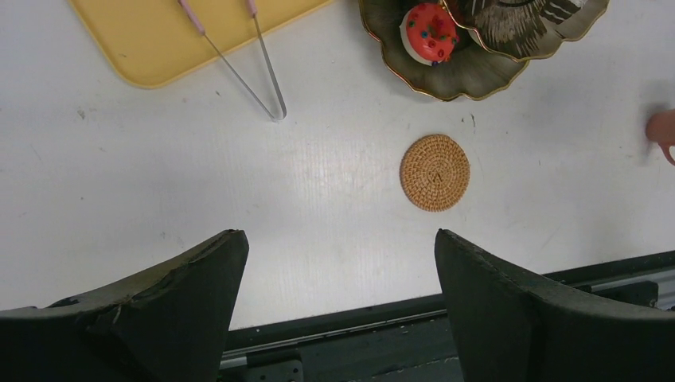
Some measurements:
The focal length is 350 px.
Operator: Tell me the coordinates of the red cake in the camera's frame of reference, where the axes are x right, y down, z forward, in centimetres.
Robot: (9.9, -18.2, 38.4)
